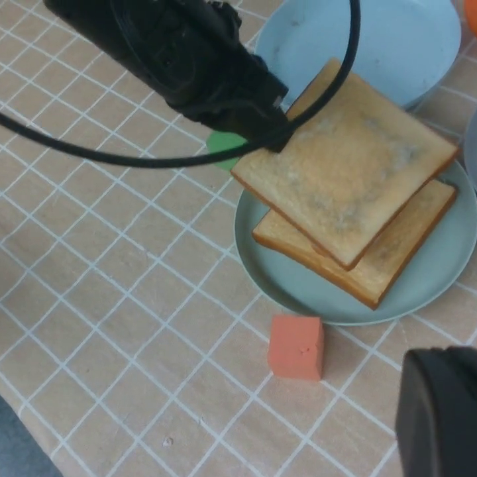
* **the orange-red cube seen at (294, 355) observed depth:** 0.42 meters
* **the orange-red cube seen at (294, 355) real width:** 0.04 meters
